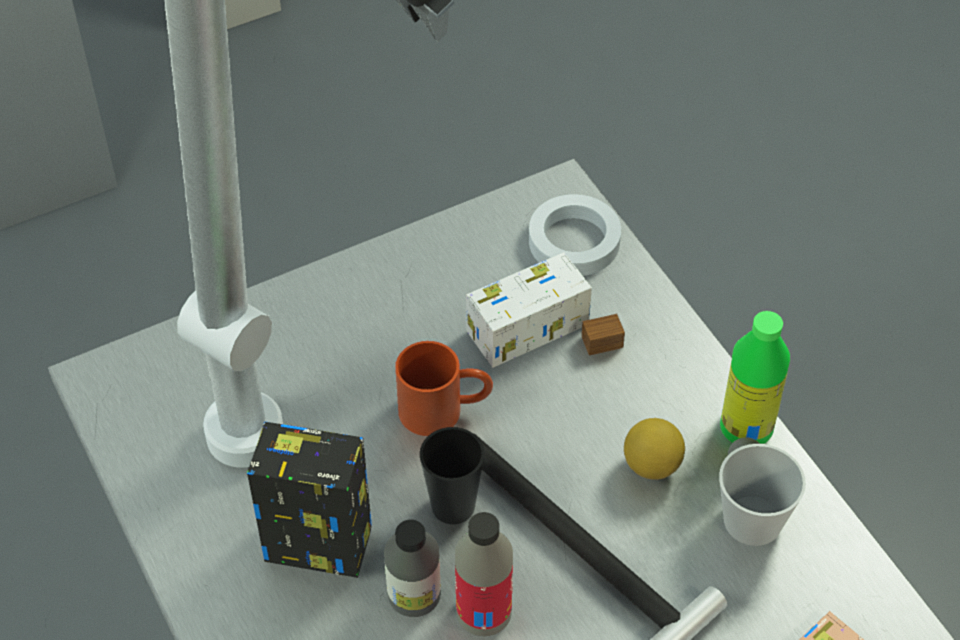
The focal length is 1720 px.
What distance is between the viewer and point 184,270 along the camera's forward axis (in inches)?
122.38

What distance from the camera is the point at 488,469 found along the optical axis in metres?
1.859

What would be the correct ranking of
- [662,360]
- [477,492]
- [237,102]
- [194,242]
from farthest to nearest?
[237,102] > [662,360] > [477,492] > [194,242]

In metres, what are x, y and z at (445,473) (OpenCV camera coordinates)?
(-0.037, 0.165, 1.843)

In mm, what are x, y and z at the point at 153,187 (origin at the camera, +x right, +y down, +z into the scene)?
(-616, -250, 3237)

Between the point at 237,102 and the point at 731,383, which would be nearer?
the point at 731,383

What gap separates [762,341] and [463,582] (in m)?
0.400

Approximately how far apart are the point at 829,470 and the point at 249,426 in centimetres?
128.8

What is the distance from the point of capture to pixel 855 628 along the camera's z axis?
1.759 m

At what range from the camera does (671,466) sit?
183.5 centimetres

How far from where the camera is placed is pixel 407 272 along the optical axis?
6.754 feet

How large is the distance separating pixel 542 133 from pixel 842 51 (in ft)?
2.141

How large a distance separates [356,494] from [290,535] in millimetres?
93

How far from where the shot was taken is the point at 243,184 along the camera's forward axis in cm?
324.1

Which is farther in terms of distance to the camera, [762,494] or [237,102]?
[237,102]

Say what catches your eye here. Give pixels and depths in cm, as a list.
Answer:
- ball [654,448]: 182.5 cm
- box [528,309]: 193.4 cm

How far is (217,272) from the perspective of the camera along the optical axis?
166.1cm

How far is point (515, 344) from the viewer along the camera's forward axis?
1958 mm
